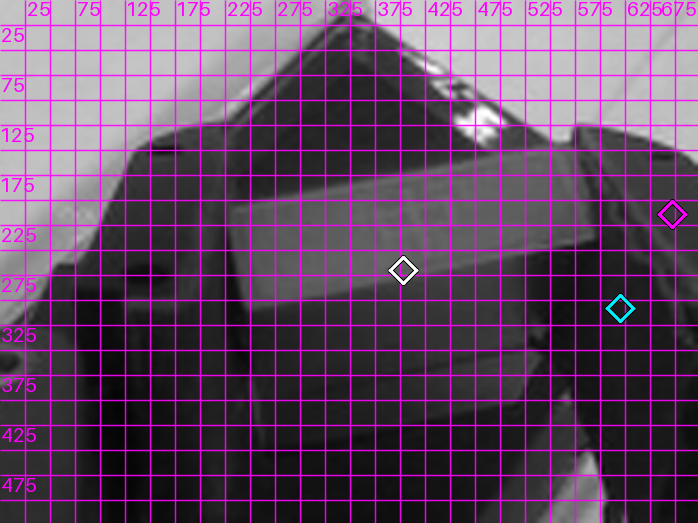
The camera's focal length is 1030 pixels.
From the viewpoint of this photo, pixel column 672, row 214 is 8.1 cm away.
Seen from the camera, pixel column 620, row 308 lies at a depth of 8.5 cm.
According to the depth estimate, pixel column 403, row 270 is 8.1 cm from the camera.
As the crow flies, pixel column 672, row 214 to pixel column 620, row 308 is 0.9 cm.
